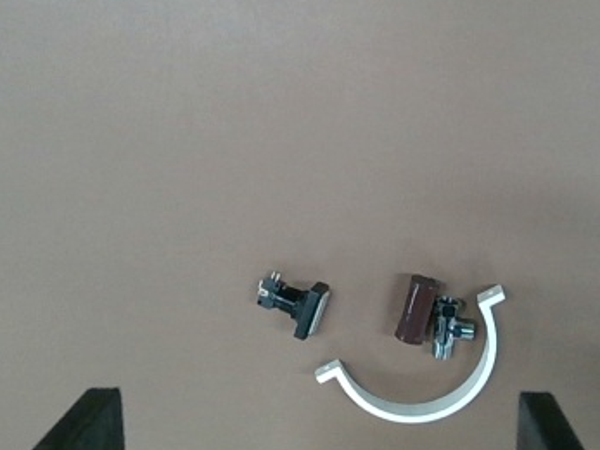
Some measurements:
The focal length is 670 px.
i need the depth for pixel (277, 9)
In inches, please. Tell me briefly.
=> Looking through the camera, pixel (277, 9) is about 24.2 in away.
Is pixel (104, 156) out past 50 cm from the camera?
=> Yes
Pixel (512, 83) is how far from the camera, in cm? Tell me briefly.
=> Pixel (512, 83) lies at roughly 60.3 cm from the camera.
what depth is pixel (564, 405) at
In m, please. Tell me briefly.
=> Seen from the camera, pixel (564, 405) lies at a depth of 0.665 m.
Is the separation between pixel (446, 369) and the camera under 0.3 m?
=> No
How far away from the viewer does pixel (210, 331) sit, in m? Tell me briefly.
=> The camera is separated from pixel (210, 331) by 0.695 m.
